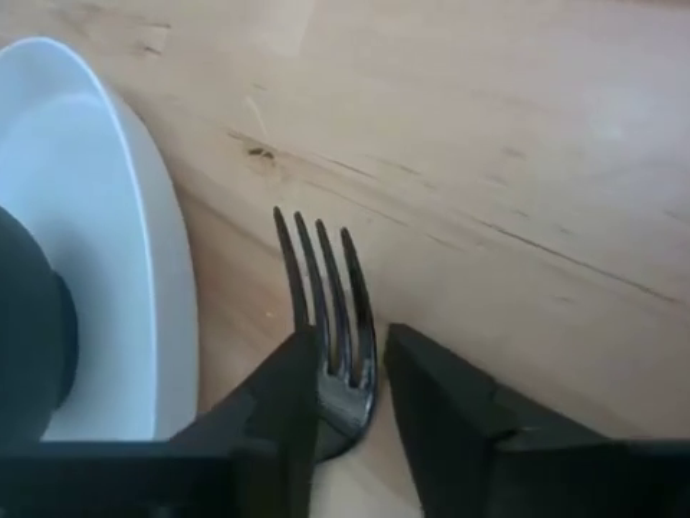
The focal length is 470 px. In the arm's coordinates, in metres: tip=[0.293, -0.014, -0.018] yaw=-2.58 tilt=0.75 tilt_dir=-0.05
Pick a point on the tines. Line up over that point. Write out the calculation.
Tines: pixel (322, 281)
Where the gripper would land: (354, 342)
Error right in the image: about -0.008 m
Error up in the image: about 0.013 m
Image right, in the arm's axes = (cos(yaw), sin(yaw)) = (cos(-2.58), sin(-2.58)) = (-0.846, -0.533)
Image up, in the arm's axes = (-sin(yaw), cos(yaw)) = (0.533, -0.846)
Move = error right * image right + error up * image up = -0.008 * (-0.846, -0.533) + 0.013 * (0.533, -0.846) = (0.014, -0.007) m
New position = tip + move = (0.293, -0.014) + (0.014, -0.007) = (0.307, -0.021) m
Length of the move = sqrt(0.014^2 + (-0.007)^2) = 0.016 m
Lined up before moving (within 0.02 m)? 0.016 < 0.02, so yes
